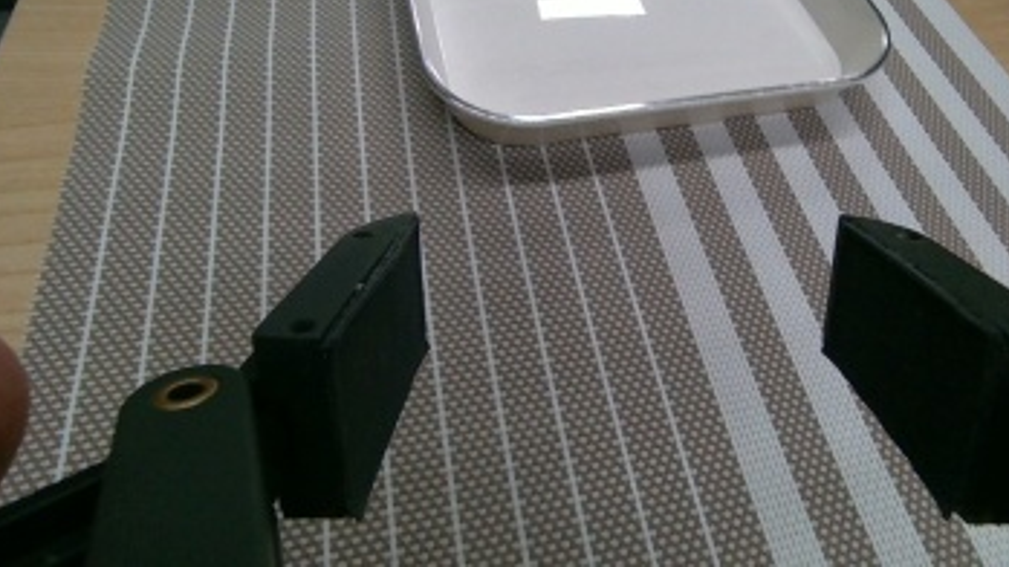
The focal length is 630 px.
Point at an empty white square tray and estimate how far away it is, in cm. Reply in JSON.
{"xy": [654, 114], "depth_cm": 18.2}
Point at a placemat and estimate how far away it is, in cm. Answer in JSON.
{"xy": [568, 337], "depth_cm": 15.3}
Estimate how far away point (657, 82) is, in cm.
20.4
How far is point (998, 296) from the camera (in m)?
0.071
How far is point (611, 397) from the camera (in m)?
0.146
